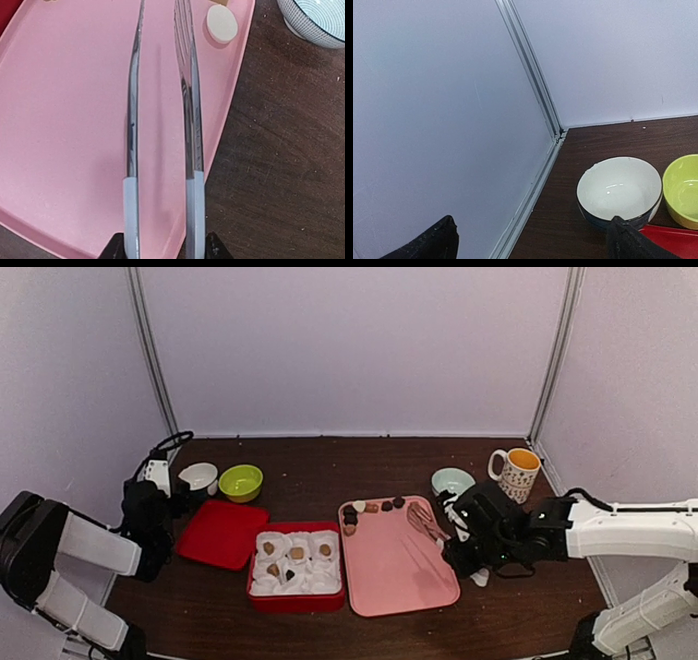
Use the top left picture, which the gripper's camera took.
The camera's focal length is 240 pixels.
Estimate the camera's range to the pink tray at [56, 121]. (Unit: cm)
The depth is 18.8 cm.

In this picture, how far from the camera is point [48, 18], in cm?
Its depth is about 20.1 cm.

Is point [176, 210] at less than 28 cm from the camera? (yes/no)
yes

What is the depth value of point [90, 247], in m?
That's 0.174 m.

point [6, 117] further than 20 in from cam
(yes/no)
no

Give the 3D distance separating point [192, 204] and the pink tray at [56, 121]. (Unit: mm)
It comes to 152 mm.

